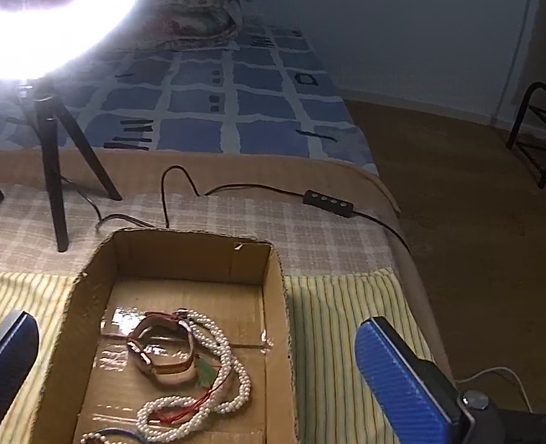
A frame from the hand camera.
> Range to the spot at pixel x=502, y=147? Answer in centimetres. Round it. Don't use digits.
one hundred sixty-five centimetres
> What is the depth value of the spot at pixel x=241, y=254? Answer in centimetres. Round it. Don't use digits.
thirty-eight centimetres
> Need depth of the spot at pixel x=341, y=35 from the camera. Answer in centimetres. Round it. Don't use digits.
one hundred fifty-three centimetres
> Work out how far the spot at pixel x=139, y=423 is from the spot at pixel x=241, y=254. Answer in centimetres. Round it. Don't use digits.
nineteen centimetres
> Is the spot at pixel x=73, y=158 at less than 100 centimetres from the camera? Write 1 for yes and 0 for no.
1
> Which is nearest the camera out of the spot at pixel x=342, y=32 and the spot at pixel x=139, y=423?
the spot at pixel x=139, y=423
